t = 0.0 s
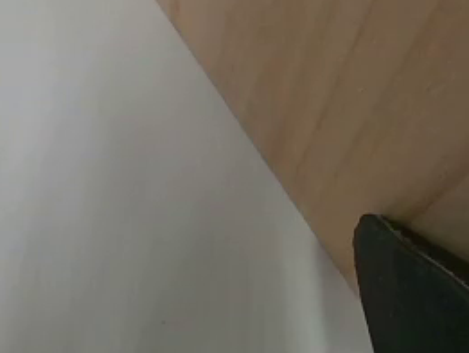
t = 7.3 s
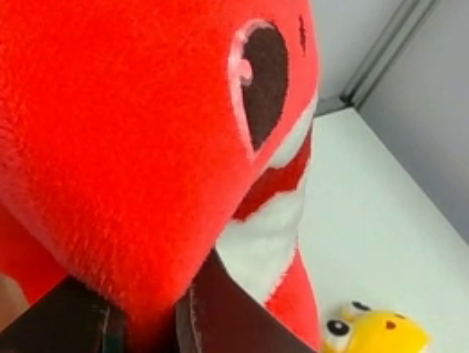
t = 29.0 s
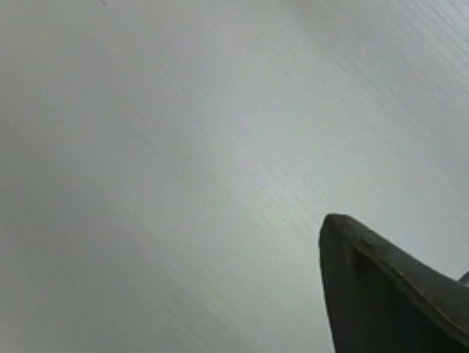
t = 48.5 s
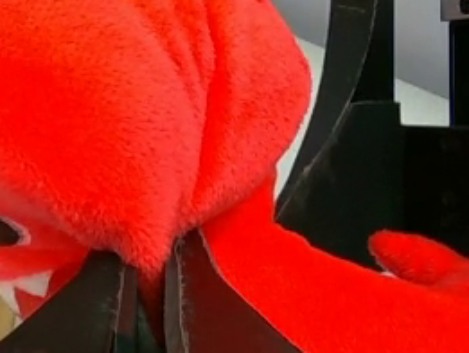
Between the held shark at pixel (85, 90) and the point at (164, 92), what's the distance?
0.5 in
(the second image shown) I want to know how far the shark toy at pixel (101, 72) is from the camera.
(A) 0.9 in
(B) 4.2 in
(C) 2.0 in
(B)
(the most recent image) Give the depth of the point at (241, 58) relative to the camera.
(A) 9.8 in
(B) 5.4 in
(B)
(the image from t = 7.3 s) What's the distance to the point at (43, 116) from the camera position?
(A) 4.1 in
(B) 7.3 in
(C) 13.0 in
(A)
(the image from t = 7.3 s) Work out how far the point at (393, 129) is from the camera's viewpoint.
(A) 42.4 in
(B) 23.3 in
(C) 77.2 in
(A)
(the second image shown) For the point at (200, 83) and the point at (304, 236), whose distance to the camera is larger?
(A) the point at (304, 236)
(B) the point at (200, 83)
(A)
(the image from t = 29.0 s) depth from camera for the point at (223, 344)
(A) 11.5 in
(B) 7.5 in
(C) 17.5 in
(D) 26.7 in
(C)
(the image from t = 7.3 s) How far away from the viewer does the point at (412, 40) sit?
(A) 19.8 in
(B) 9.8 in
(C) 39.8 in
(C)
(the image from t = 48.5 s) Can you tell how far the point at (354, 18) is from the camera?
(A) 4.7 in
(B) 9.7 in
(B)
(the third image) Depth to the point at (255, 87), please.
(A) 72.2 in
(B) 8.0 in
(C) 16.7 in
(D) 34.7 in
(C)
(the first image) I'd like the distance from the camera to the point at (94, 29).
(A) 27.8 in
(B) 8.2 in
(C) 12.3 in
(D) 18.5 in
(B)
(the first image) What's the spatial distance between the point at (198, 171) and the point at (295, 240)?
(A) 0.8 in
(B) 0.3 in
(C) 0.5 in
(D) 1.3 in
(D)
